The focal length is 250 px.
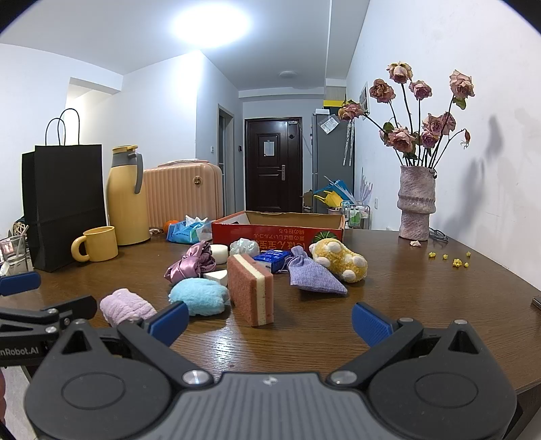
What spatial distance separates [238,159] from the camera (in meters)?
4.592

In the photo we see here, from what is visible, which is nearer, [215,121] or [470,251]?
[470,251]

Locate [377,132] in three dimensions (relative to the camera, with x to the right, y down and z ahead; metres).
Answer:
(0.909, -0.959, 1.878)

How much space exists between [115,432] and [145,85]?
3.945 m

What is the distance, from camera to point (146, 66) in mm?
2643

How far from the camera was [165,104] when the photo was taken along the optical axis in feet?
9.059

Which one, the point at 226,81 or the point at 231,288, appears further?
the point at 226,81

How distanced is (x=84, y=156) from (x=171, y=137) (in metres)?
2.690

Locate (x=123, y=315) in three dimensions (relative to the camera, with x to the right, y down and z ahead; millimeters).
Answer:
(-170, 82, 245)

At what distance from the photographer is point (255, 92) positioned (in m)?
4.304

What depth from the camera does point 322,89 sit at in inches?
160.18

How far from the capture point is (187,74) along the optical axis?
2618 mm

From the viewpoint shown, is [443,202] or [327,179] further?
[327,179]

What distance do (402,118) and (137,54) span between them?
3.271m

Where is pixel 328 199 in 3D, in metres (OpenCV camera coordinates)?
(0.686, -0.535, 2.947)

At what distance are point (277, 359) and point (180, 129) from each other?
3245 millimetres

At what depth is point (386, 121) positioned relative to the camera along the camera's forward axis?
156.2 cm

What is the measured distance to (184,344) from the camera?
0.889 feet

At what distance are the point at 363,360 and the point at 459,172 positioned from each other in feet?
3.144

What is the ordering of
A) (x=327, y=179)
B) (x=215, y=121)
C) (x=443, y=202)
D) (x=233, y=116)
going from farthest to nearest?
(x=233, y=116) → (x=215, y=121) → (x=327, y=179) → (x=443, y=202)

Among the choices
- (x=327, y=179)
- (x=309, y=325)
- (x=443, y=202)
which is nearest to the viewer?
(x=309, y=325)

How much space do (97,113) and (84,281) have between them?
406.4 cm

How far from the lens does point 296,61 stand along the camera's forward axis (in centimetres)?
301.1
